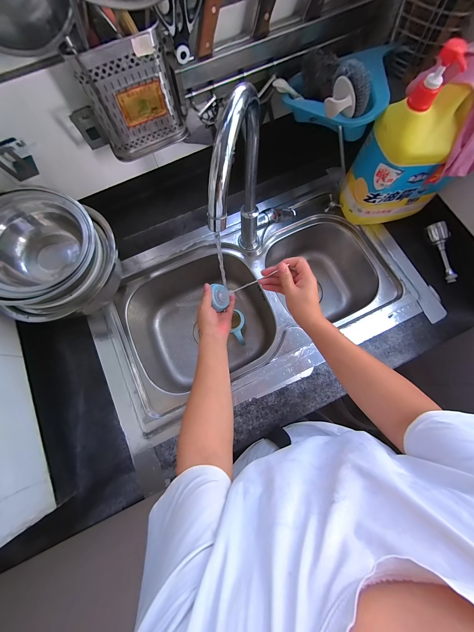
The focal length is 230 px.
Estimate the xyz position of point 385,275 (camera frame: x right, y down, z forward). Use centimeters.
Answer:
(39.1, -10.7, 61.7)

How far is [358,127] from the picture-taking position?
0.456 m

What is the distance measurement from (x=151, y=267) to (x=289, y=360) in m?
0.421

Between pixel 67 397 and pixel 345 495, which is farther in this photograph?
pixel 67 397

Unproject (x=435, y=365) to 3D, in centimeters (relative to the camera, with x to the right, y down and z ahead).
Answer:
(69.6, 17.3, 81.9)

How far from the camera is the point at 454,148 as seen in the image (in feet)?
1.355

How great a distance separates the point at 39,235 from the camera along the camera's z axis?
463mm

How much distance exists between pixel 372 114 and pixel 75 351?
2.617ft

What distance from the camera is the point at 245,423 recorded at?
513 millimetres

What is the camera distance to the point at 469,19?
405 mm

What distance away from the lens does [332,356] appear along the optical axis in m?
0.386

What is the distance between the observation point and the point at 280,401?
20.56 inches

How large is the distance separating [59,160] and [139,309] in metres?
0.363

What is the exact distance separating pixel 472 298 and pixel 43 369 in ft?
3.326

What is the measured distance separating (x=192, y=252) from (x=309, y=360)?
41.0cm

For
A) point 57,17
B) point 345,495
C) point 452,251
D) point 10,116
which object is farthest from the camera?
point 452,251

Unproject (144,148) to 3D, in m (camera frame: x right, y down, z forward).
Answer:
(-0.187, -0.338, 0.471)

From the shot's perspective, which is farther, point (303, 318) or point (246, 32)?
point (246, 32)

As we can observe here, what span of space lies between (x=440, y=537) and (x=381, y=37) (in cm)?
84.7

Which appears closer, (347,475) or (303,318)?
(347,475)

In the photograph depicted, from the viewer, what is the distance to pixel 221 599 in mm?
163

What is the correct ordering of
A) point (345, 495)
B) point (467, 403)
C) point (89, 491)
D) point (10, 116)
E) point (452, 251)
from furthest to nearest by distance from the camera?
point (467, 403) → point (452, 251) → point (89, 491) → point (10, 116) → point (345, 495)

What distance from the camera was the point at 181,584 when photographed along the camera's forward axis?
0.180 meters
